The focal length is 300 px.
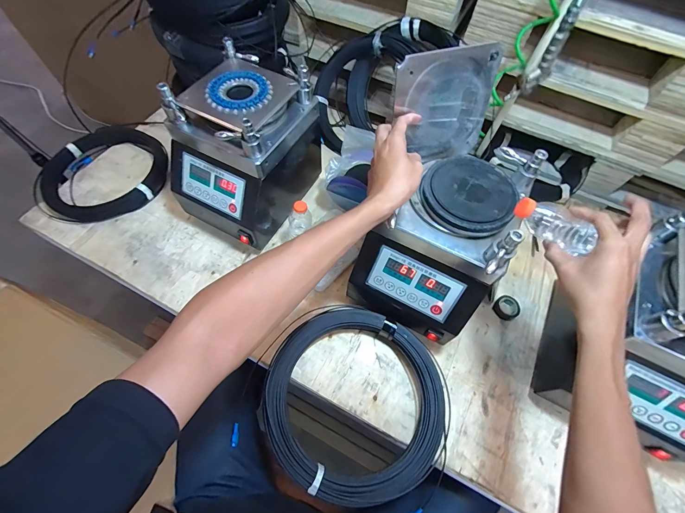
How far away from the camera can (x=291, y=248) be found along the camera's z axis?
1.097ft

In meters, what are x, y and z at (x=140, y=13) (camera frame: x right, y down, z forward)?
(-0.675, -0.813, 1.014)

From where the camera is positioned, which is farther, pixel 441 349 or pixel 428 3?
pixel 428 3

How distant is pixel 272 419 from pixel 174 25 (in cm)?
88.6

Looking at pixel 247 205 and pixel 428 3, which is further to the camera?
pixel 428 3

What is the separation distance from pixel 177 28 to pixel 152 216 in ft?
1.476

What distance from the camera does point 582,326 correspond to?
33.6 centimetres

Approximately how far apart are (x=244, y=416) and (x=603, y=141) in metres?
1.083

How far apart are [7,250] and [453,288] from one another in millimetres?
1682

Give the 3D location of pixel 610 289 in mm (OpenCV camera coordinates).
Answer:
(293, 36, 332)

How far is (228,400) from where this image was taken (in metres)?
0.552

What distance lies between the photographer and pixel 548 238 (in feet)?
1.417

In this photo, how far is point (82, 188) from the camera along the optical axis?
0.775 metres

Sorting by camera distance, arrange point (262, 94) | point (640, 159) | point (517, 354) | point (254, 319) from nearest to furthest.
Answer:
1. point (254, 319)
2. point (262, 94)
3. point (517, 354)
4. point (640, 159)

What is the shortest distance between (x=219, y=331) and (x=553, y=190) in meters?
0.898

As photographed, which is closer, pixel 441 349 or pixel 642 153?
pixel 441 349

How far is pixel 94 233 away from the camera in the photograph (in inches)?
27.96

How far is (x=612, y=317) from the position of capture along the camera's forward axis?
326mm

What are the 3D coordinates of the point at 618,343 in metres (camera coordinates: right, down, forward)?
(0.291, 0.092, 0.320)

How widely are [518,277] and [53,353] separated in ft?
3.682

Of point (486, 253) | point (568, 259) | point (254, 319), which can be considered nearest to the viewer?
point (254, 319)

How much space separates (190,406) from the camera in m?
0.247

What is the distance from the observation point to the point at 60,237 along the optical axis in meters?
0.699
